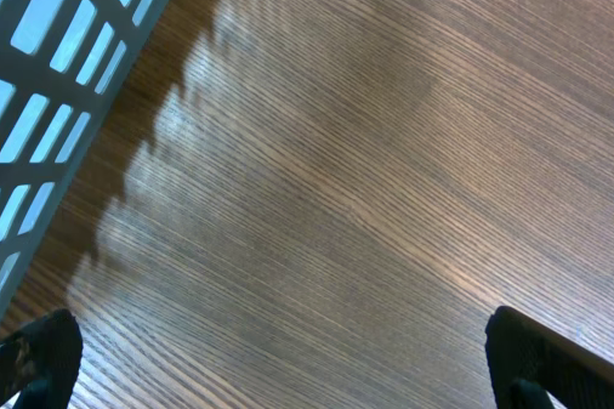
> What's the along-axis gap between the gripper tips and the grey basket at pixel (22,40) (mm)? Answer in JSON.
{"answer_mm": 69}
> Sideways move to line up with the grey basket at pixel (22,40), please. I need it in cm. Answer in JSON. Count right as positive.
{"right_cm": -8.8}
